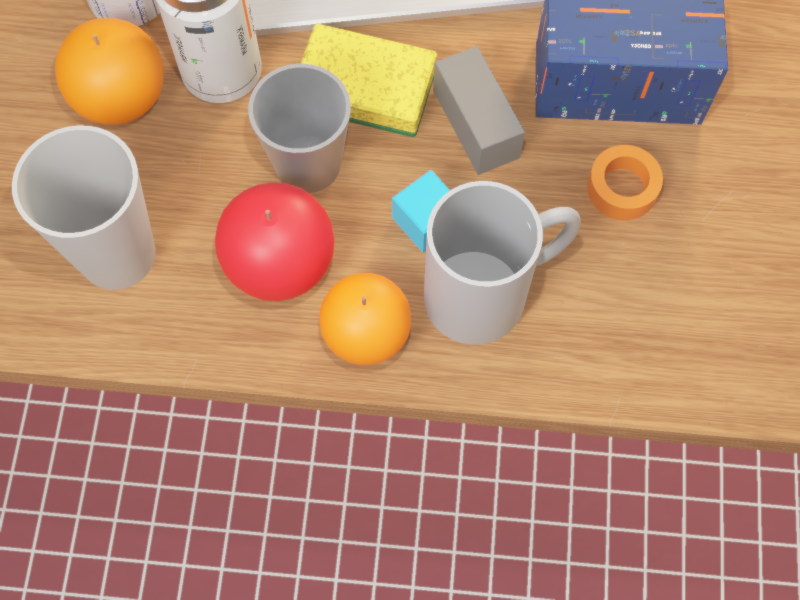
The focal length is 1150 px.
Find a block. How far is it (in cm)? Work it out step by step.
Position in the image: (418, 206)
Edges: (403, 229), (448, 189)
Size in the image = √((448 - 403)² + (229 - 189)²) = 60 px
True size ≈ 4.2 cm
Depth = focal length × true size / size in the image = 1150 × 4.2 / 60 = 80.5 cm
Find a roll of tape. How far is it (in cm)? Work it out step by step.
Position in the image: (634, 164)
Edges: (608, 215), (641, 149)
Size in the image = √((641 - 608)² + (215 - 149)²) = 74 px
True size ≈ 5.4 cm
Depth = focal length × true size / size in the image = 1150 × 5.4 / 74 = 83.9 cm
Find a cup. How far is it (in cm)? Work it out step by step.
Position in the image: (83, 198)
Edges: (54, 246), (134, 161)
Size in the image = √((134 - 54)² + (246 - 161)²) = 117 px
True size ≈ 7.2 cm
Depth = focal length × true size / size in the image = 1150 × 7.2 / 117 = 70.8 cm
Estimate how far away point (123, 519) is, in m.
1.573
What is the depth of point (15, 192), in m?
0.696
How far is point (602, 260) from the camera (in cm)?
80.4
